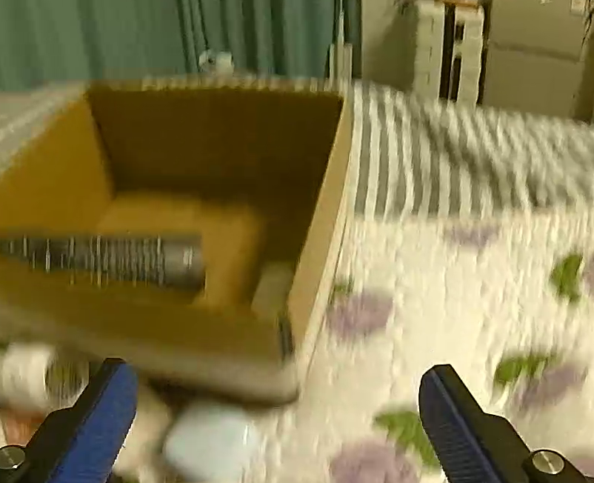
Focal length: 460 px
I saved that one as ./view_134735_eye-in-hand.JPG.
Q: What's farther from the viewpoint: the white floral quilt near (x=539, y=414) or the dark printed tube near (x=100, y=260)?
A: dark printed tube
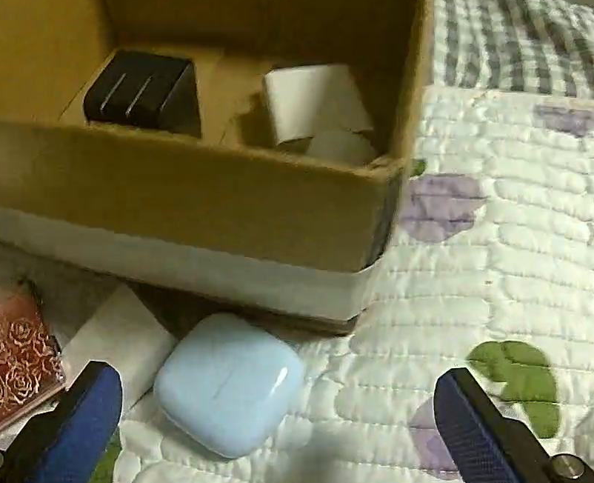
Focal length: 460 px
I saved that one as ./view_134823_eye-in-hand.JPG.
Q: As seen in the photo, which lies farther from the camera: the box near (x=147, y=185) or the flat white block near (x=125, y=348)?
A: flat white block
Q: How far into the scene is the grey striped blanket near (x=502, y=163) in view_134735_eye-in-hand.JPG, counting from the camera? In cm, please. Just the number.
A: 37.3
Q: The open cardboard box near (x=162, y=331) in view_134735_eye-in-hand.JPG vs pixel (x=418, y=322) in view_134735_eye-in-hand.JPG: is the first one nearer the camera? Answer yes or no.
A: yes
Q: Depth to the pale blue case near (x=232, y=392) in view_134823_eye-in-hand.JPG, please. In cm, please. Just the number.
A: 15.4
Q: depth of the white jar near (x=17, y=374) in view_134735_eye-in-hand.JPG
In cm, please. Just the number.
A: 22.3
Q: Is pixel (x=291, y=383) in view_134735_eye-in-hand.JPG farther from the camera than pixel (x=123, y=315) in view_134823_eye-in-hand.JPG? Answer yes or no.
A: yes
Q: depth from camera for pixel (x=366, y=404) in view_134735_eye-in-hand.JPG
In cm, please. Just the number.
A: 25.3
